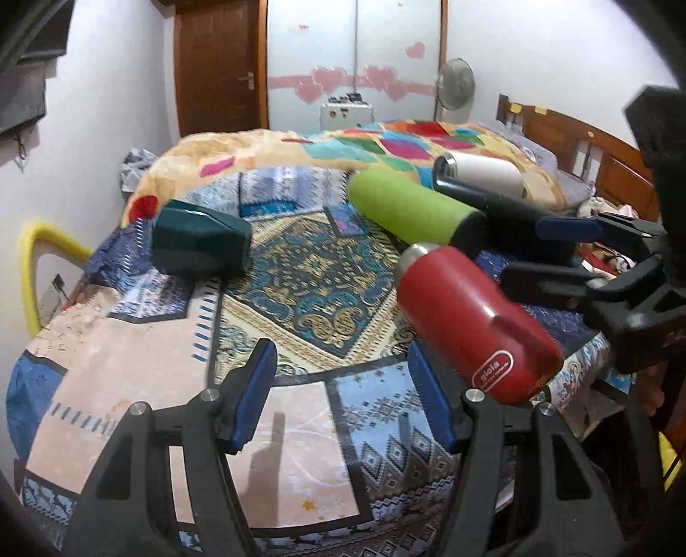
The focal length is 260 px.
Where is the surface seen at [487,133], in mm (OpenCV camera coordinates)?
(710, -709, 1028)

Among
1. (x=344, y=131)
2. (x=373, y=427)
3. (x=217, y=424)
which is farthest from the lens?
(x=344, y=131)

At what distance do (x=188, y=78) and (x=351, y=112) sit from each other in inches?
69.31

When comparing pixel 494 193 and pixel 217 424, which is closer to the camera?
pixel 217 424

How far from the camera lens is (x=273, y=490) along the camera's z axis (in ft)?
0.32

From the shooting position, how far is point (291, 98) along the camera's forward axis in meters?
1.68

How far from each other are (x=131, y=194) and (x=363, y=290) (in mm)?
1715

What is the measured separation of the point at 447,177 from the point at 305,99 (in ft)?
6.40

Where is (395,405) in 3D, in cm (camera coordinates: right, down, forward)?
(3.0, 7.5, 13.8)

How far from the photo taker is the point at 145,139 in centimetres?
142.1

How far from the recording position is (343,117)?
5.052ft

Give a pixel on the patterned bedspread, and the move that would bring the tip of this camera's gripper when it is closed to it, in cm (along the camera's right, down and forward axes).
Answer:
(300, 274), offset (-3.9, -3.6, 10.7)

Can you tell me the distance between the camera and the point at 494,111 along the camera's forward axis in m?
1.36

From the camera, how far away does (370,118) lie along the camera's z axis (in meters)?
1.57

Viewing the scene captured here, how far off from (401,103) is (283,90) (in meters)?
0.99

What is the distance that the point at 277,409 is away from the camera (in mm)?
136

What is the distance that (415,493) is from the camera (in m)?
0.10

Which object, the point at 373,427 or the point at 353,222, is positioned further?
the point at 353,222
